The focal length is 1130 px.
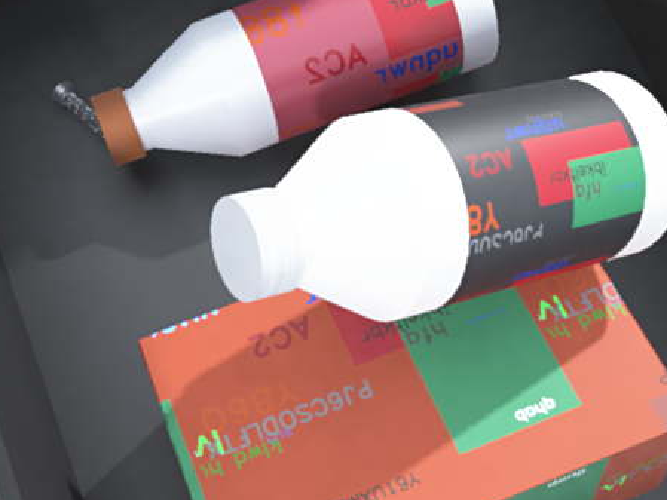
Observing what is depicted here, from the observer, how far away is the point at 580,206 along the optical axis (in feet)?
1.113

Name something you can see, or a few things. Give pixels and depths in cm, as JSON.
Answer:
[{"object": "bolt", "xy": [70, 100], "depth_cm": 48.5}, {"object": "bottle", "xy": [309, 55], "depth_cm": 44.2}, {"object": "box", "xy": [404, 436], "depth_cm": 37.1}]

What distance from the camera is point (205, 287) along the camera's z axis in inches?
18.44

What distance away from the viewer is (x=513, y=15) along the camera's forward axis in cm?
51.1

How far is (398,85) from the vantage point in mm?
462

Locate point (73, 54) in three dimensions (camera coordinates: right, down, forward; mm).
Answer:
(-116, -88, 501)

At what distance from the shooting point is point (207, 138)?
1.477 ft

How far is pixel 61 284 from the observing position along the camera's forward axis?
467 mm

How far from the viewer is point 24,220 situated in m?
0.476

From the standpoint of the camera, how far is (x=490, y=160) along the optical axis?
12.74 inches
